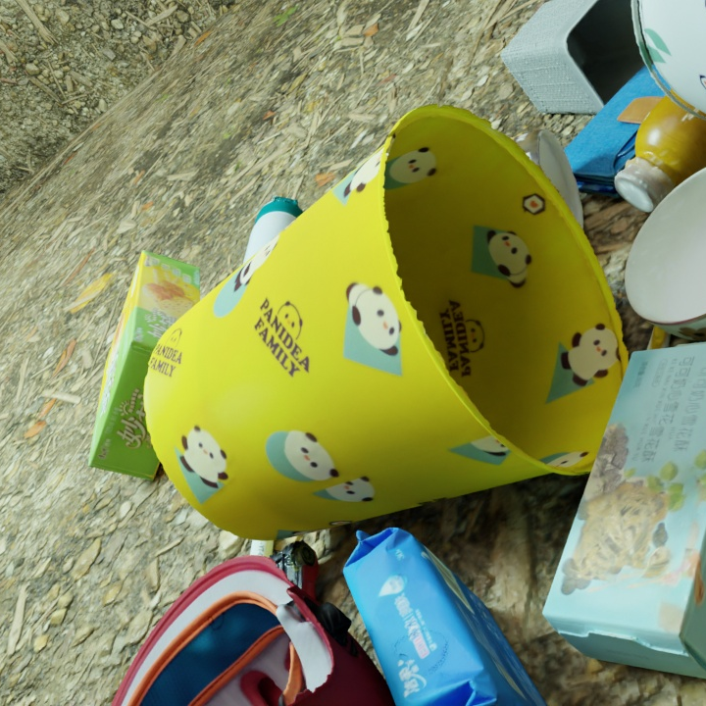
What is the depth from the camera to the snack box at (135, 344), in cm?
95.3
